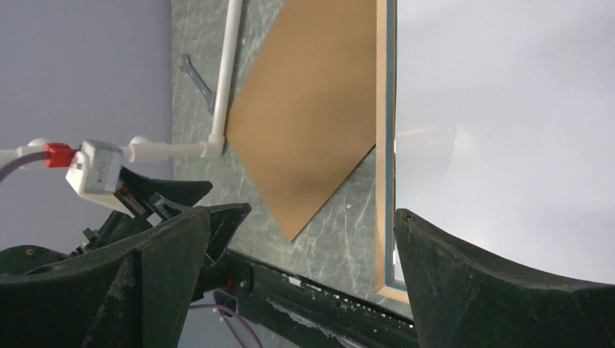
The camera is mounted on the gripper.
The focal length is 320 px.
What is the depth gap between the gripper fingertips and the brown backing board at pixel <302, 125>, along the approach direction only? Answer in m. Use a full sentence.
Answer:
Projected onto the approach axis, the distance from the fingertips to the brown backing board at pixel <302, 125> comes to 0.32 m.
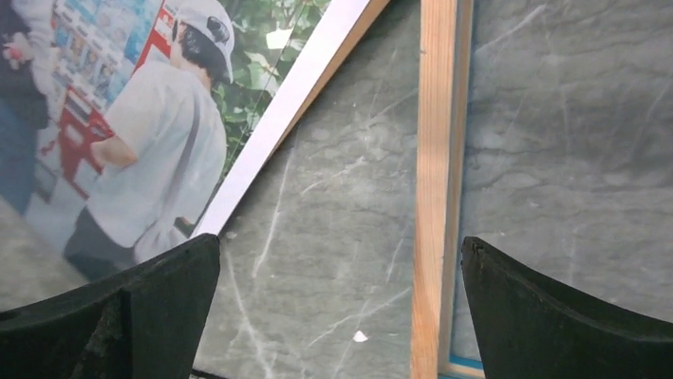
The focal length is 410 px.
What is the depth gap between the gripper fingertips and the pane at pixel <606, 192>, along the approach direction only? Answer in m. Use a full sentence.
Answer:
Projected onto the approach axis, the distance from the fingertips to the pane at pixel <606, 192> comes to 0.04 m.
